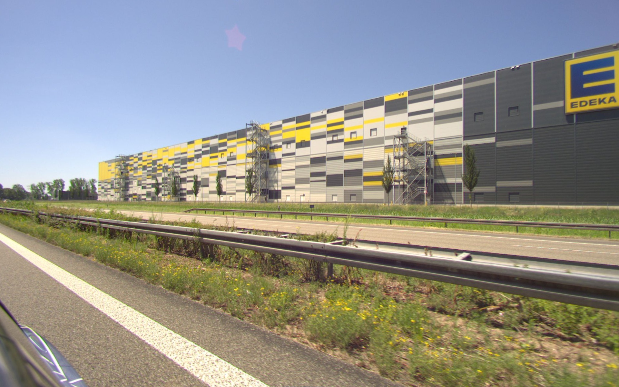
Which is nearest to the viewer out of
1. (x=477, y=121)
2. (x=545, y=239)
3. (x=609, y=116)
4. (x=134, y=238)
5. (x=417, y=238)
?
(x=134, y=238)

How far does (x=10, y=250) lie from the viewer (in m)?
9.14

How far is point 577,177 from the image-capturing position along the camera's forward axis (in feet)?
192

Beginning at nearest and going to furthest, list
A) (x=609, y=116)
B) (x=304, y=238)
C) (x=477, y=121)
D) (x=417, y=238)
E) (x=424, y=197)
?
(x=304, y=238) < (x=417, y=238) < (x=609, y=116) < (x=477, y=121) < (x=424, y=197)

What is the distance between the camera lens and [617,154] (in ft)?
181

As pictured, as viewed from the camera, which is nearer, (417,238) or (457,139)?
(417,238)

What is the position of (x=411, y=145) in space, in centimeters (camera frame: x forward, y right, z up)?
(7938, 2626, 1129)

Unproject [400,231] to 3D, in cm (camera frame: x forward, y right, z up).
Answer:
(1928, 573, -227)

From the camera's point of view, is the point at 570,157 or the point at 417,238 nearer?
the point at 417,238

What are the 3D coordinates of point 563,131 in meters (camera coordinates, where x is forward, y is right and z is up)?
(59.98, 48.30, 11.13)

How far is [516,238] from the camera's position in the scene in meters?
15.7

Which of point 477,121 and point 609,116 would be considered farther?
point 477,121

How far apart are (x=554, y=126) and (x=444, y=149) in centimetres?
2024

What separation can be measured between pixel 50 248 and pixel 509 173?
74777mm

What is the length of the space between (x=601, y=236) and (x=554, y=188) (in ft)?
172

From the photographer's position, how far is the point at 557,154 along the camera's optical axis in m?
60.5

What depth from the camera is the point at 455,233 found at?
1844 cm

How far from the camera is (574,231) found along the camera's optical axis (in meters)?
19.6

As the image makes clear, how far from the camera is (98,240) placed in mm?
11609

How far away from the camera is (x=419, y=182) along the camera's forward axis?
3043 inches

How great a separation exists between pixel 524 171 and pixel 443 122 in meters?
19.4

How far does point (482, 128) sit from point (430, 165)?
13073 mm

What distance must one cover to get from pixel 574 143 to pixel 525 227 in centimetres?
5189
